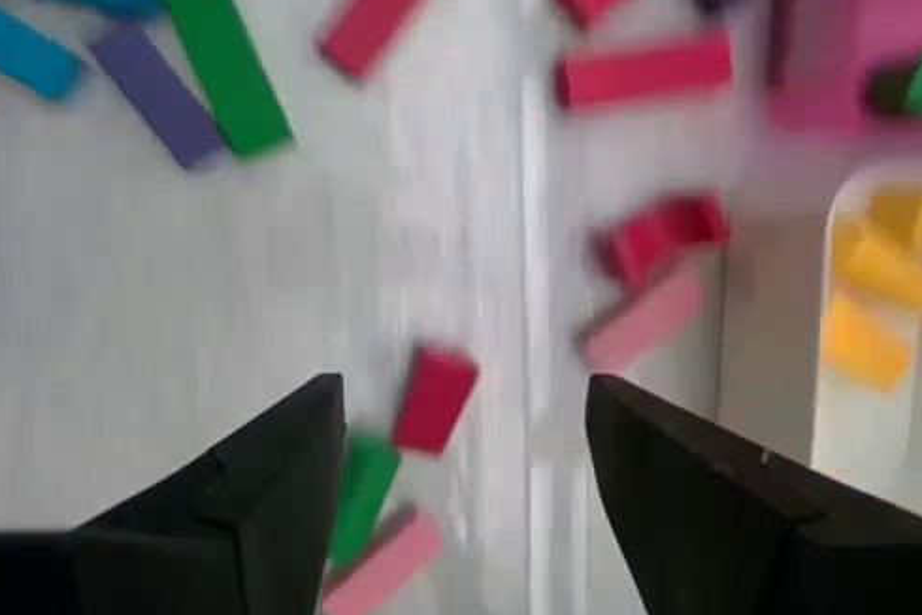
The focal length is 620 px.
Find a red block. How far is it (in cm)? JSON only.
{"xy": [436, 398], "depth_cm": 33.0}
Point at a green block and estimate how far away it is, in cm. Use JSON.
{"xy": [359, 493], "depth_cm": 32.6}
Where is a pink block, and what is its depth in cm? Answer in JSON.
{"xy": [383, 568], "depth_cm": 33.4}
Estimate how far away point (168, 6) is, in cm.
28.7
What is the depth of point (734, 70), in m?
0.34
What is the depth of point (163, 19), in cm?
29.7
